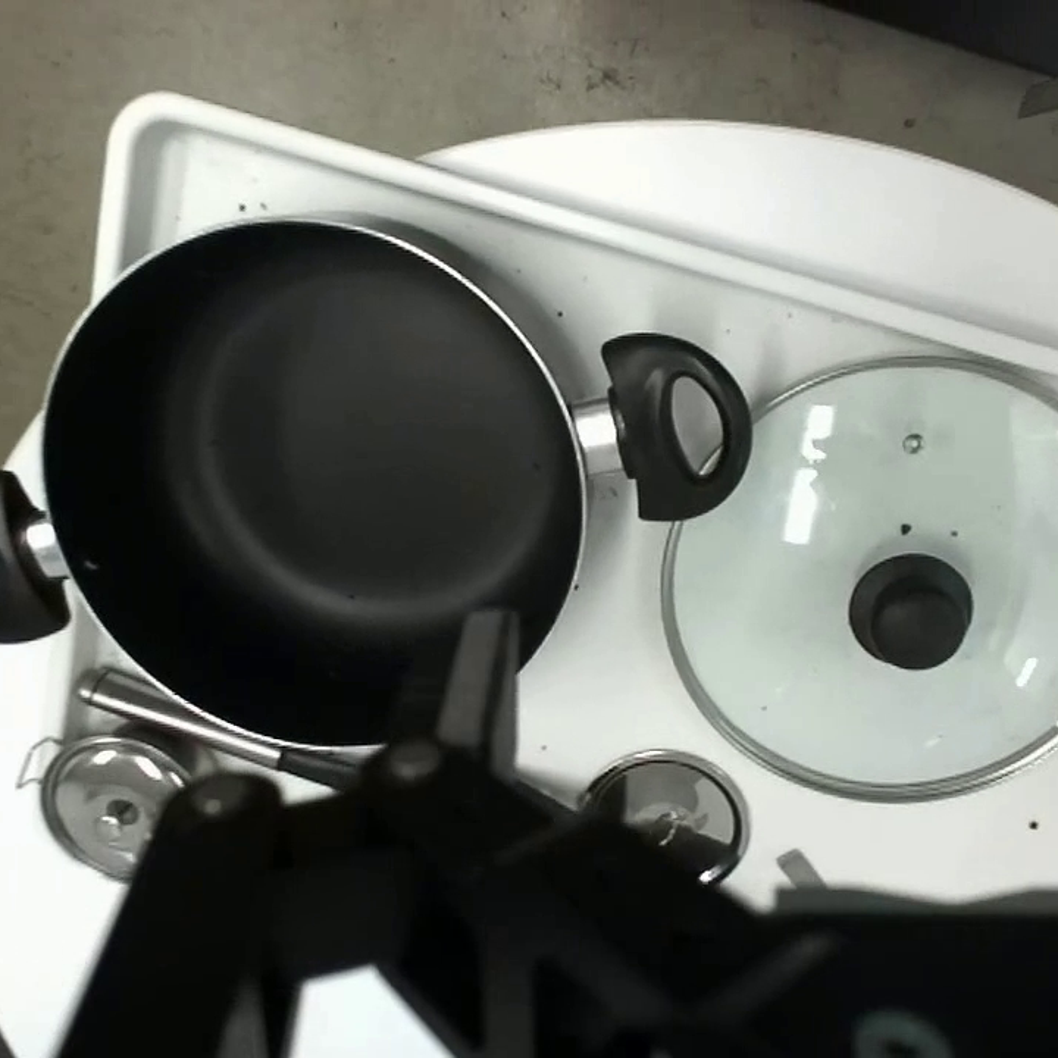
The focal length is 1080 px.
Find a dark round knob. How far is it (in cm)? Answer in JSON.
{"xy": [913, 604], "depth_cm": 55.1}
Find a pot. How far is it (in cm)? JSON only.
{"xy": [325, 453], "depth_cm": 60.2}
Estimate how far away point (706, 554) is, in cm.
58.1
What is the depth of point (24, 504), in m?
0.537
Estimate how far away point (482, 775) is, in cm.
11.5
